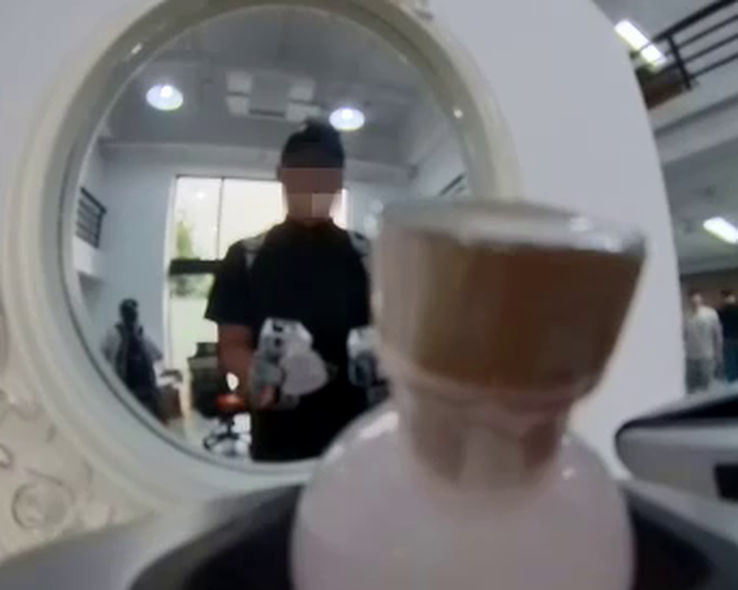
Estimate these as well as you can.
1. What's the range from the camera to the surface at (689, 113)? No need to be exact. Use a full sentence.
Along the camera's viewing axis, the surface at (689, 113) is 1.44 metres out.
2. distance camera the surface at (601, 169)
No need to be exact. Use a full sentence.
The surface at (601, 169) lies at roughly 0.51 metres from the camera.
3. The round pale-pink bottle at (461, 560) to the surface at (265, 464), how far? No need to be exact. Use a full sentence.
The vector from the round pale-pink bottle at (461, 560) to the surface at (265, 464) has a length of 0.27 metres.
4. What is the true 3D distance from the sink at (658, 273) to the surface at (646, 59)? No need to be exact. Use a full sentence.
I can't see the sink here.
